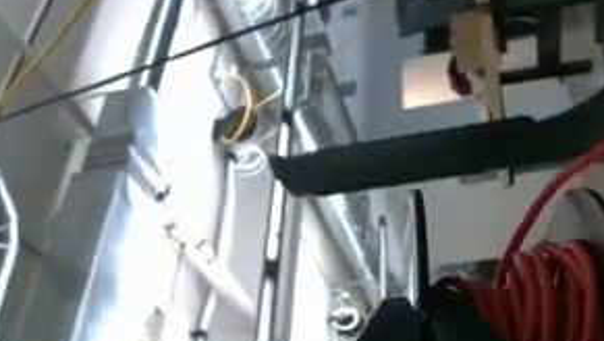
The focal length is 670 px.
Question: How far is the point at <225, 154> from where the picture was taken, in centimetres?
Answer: about 493.7 centimetres

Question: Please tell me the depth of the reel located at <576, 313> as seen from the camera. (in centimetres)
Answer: about 11.1 centimetres

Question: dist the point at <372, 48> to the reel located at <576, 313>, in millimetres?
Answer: about 5044 millimetres

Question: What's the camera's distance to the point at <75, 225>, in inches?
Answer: about 126.2 inches

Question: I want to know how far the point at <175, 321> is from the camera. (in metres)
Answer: about 3.868 metres

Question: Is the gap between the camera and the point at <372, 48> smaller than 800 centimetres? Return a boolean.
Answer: true

